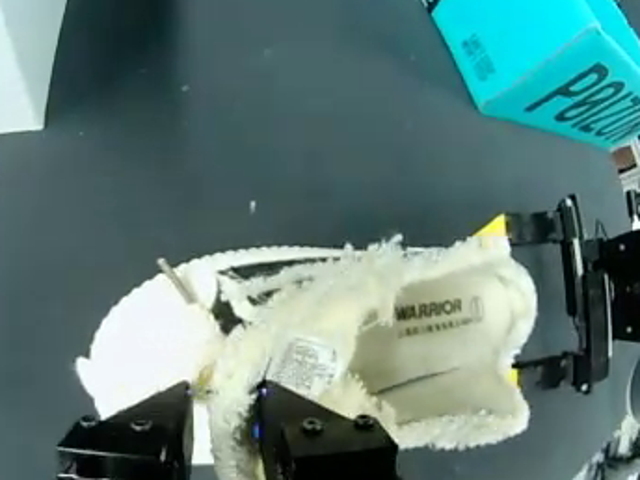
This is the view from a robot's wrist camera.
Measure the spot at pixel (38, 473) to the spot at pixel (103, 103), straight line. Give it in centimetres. approximately 21.3 cm
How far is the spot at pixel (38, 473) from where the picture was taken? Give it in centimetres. approximately 13.2 cm
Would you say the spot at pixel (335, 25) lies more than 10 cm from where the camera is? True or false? true
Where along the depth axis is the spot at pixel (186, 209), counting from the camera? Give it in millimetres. approximately 203 mm
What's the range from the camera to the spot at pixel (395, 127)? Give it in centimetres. approximately 28.8 cm
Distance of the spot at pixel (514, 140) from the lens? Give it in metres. approximately 0.366 m
